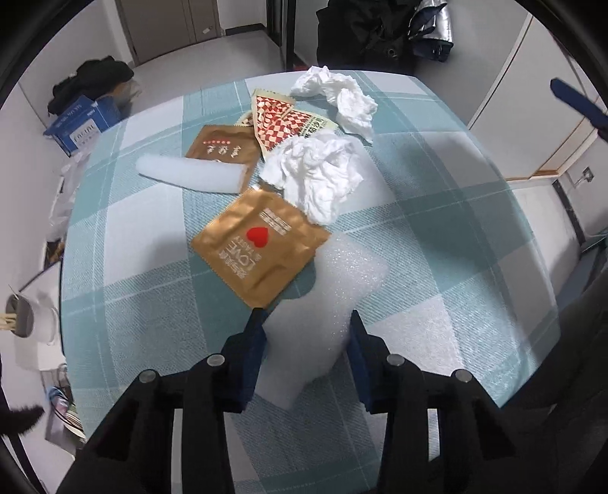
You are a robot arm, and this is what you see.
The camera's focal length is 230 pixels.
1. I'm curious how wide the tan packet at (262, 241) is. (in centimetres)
Just about 6.2 centimetres.
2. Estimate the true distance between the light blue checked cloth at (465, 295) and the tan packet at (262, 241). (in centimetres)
Approximately 14.1 centimetres.
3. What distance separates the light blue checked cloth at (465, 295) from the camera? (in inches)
Close to 5.3 inches.
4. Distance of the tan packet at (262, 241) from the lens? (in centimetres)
Looks like 13.6 centimetres.
